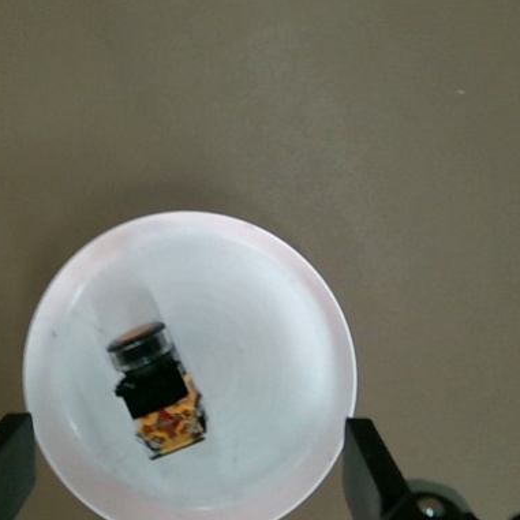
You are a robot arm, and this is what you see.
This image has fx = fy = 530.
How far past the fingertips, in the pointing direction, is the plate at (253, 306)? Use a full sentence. Projected onto the approach axis, the distance from the fingertips to the plate at (253, 306) comes to 5.6 in.
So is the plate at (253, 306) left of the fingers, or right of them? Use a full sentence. The side of the gripper that the plate at (253, 306) is on is the right.
